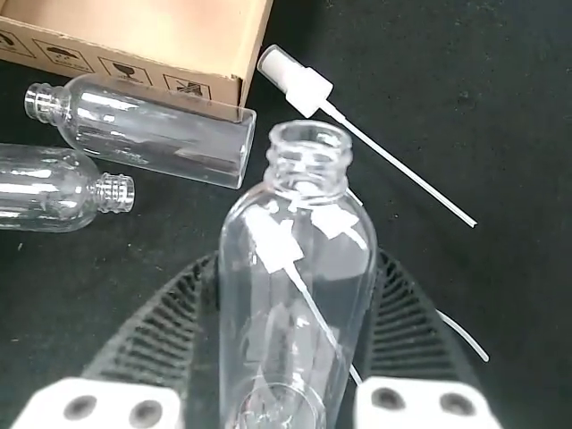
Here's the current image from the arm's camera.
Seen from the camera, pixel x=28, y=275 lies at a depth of 20.8 cm.
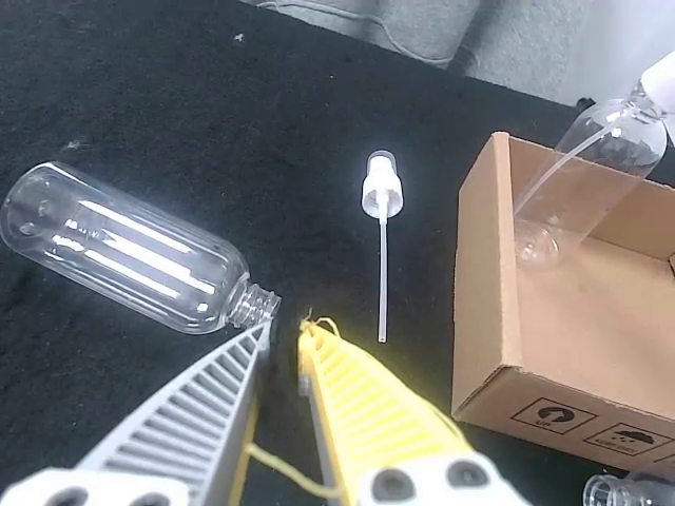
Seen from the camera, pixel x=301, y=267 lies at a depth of 24.2 cm.
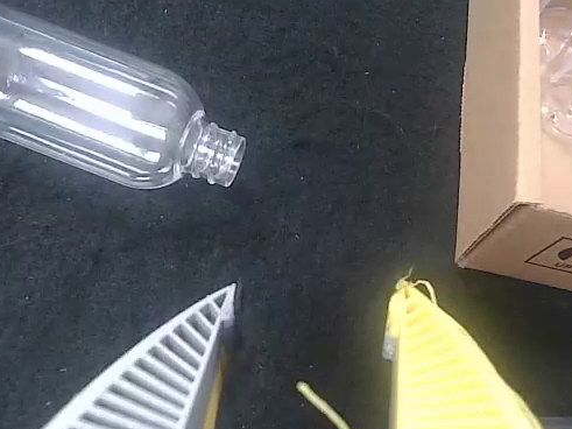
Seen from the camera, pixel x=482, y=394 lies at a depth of 9.0 cm.
